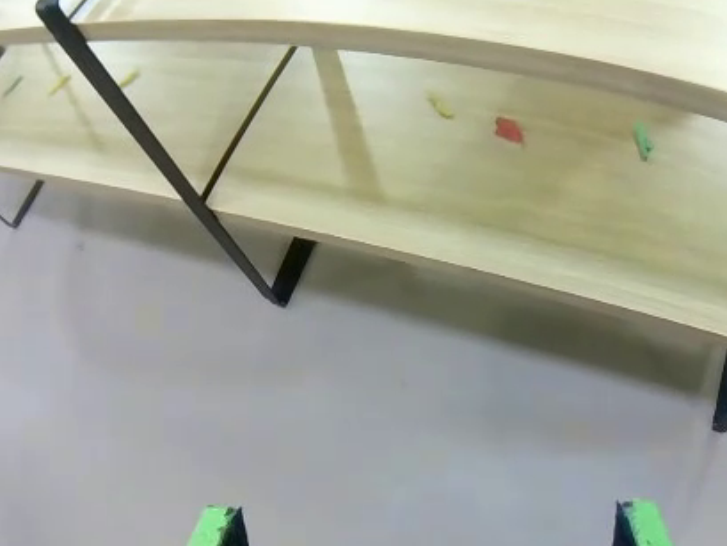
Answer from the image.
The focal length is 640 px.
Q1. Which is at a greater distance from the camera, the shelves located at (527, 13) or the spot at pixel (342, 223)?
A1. The spot at pixel (342, 223)

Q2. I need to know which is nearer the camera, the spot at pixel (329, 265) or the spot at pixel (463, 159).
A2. The spot at pixel (463, 159)

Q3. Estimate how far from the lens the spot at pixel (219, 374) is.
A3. 57.0cm

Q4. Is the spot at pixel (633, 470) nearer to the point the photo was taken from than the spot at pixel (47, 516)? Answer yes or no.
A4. Yes

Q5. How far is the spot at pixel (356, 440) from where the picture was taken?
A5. 51.1cm

